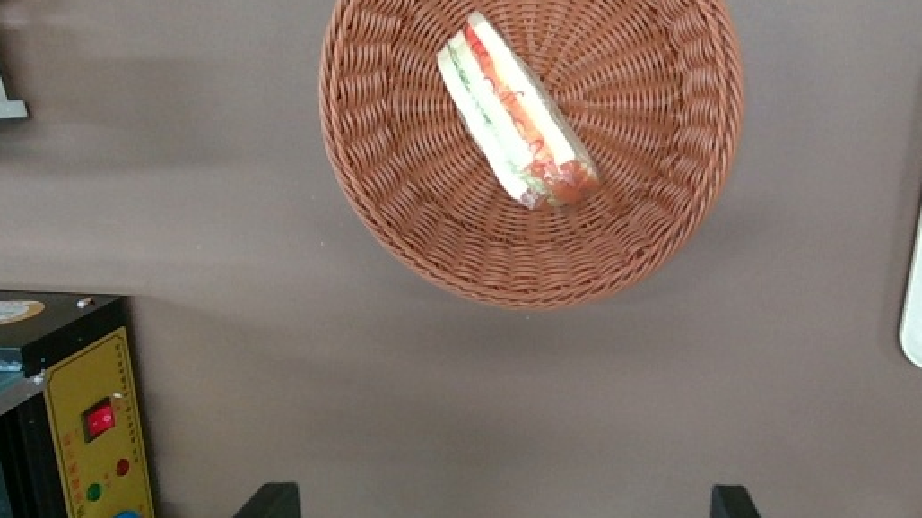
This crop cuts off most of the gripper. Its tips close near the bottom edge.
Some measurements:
(1) Measure the sideways offset of the basket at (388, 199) from the jaws.
Solution: left 11.7 cm
(2) How far does the hand need to go straight ahead to be even with the basket?
Solution: about 37.2 cm
